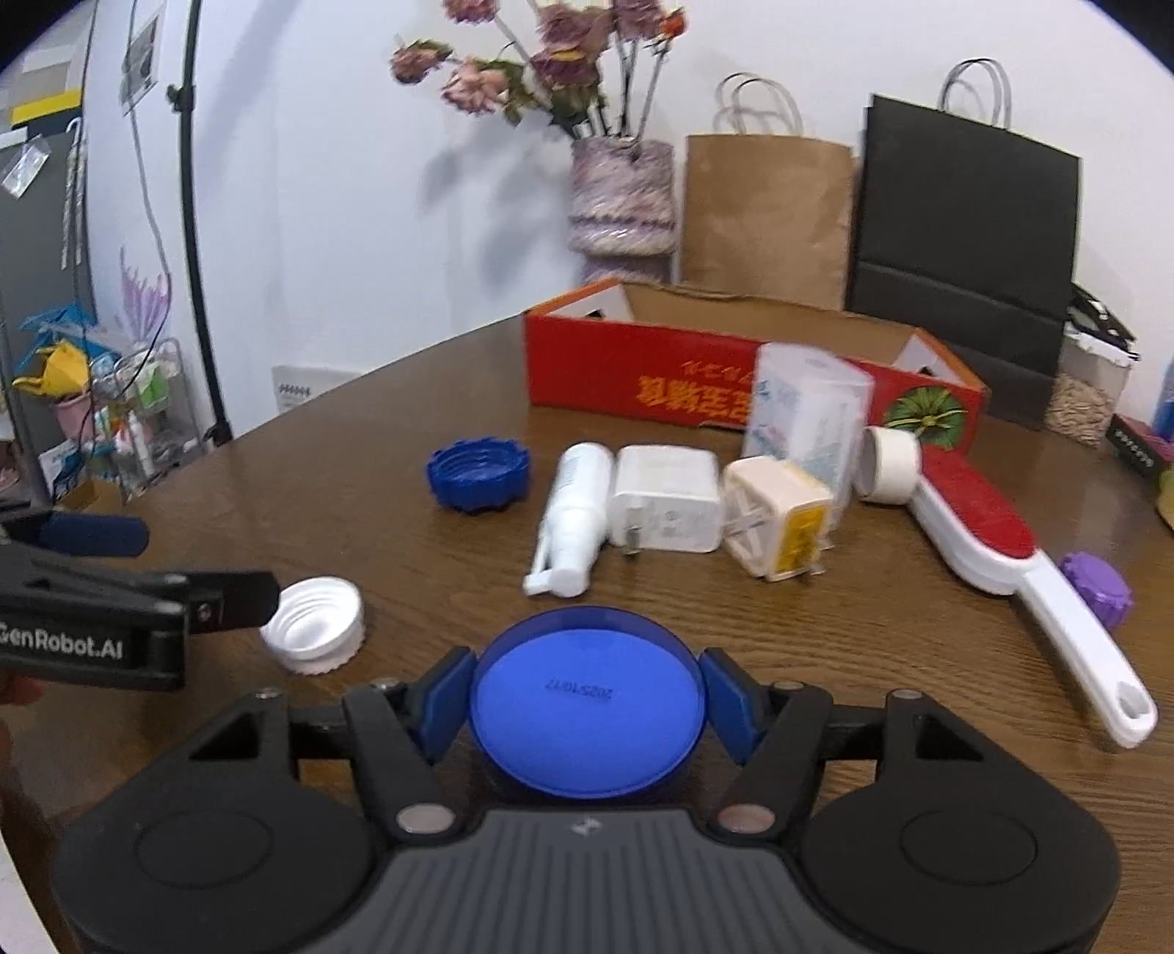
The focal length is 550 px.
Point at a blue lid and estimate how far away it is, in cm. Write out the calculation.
Position in the image: (470, 475)
Edge pixels: (428, 481), (529, 468)
Size in pixels = √((529 − 428)² + (481 − 468)²) = 102 px
Real size ≈ 5.2 cm
Depth = focal length × real size ÷ size in pixels = 550 × 5.2 ÷ 102 = 28.0 cm
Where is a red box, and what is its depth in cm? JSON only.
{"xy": [625, 349], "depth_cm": 35.4}
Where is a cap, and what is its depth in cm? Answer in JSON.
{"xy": [312, 634], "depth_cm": 17.8}
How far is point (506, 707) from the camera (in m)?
0.126
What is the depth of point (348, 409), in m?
0.406
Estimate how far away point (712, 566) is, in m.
0.239
